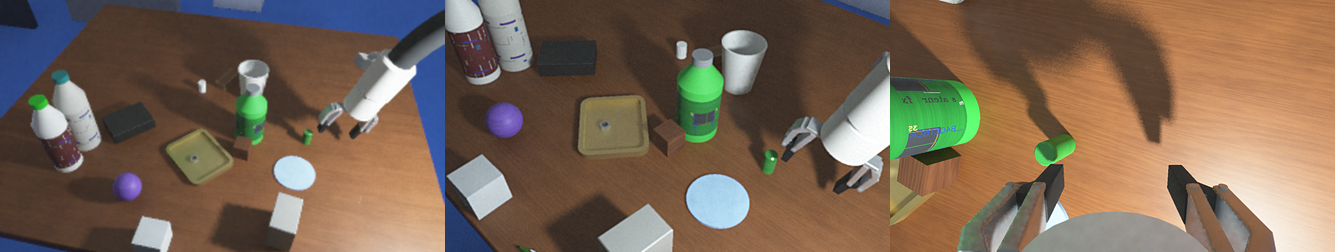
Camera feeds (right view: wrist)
Q1. Along the gripper's pointing direction, how far is the fingertip plane from the cylinder?
A1. Along the gripper's pointing direction, the cylinder lies ahead of the fingertips by 2.1 cm.

Q2. From the wrist camera, does the cylinder show up left or right of the gripper?
A2. Aligning the TCP with the cylinder requires a shift to the left.

Q3. How far should the end effector advance along its axis to be level with the cube?
A3. Moving straight along its axis, the tool tip reaches the level of the cube after 5.7 cm.

Q4. Give the vertical distance between the gripper's pointing direction and the cylinder in the hand-mounted camera view.
A4. The vertical component of the cylinder's offset from the gripper axis, in the wrist image, is 1.2 cm up.

